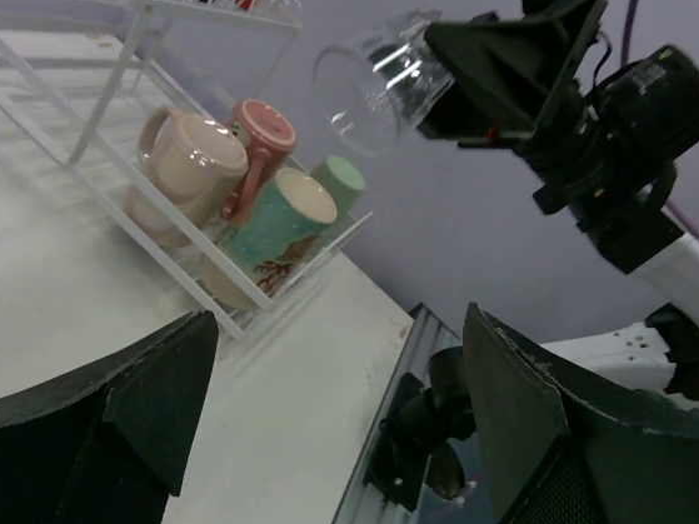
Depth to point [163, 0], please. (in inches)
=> Point [163, 0] sits about 15.6 inches away.
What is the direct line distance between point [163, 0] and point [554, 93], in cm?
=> That's roughly 31.7 centimeters.
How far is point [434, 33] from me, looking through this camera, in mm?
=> The depth is 243 millimeters.
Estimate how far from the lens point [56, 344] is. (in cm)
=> Somewhere near 42.2 centimeters.
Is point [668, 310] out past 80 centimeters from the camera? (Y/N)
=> N
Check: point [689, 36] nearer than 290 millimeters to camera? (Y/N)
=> N
